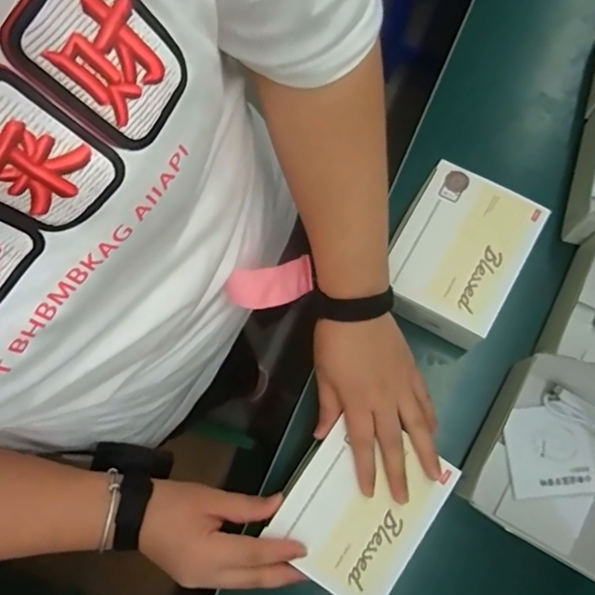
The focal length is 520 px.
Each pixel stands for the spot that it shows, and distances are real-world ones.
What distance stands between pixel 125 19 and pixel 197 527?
36.3 centimetres

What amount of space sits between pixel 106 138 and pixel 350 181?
22.4 cm

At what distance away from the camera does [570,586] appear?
499 mm

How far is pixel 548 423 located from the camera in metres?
0.491

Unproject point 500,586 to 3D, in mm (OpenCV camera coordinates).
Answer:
(203, 290, 517)

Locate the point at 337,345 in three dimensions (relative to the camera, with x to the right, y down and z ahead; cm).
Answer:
(3.4, 4.0, 43.6)

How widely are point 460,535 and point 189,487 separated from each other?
29.6cm

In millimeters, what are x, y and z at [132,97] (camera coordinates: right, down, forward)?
(-56, -68, 176)

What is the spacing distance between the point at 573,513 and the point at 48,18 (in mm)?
538

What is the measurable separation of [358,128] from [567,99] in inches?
14.37

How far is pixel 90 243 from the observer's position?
0.199 meters

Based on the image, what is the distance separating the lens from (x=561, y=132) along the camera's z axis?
577 millimetres

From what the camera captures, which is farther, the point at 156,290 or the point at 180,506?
the point at 180,506

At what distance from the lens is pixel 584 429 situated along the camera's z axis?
19.07 inches

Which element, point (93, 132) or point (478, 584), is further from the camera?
point (478, 584)

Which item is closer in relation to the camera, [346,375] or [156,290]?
[156,290]

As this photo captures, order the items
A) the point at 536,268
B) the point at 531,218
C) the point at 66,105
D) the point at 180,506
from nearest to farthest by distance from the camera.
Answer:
the point at 66,105
the point at 180,506
the point at 531,218
the point at 536,268

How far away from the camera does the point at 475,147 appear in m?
0.594

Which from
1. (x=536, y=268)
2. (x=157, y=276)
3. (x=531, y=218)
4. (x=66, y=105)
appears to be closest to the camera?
(x=66, y=105)

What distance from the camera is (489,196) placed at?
1.623 ft

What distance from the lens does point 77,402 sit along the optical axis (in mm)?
325

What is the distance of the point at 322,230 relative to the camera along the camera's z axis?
0.403 m
